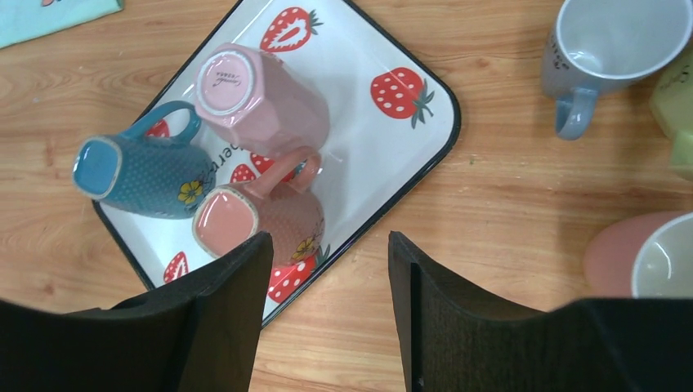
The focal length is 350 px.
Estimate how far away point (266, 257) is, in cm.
13.5
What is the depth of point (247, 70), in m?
0.24
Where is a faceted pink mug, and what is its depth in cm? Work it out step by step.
Position in the image: (261, 99)
Edges: (246, 149), (278, 59)
Size in the image = √((278 - 246)² + (149 - 59)²) = 96 px
Actual size ≈ 7.1 cm
Depth = focal length × actual size / size in the image = 350 × 7.1 / 96 = 25.9 cm
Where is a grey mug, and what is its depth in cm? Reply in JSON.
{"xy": [614, 40], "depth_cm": 25.7}
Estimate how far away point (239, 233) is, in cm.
24.5
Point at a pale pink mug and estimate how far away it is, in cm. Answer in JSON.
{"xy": [638, 261], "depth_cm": 18.2}
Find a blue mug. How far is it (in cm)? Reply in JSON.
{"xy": [139, 171], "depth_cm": 28.8}
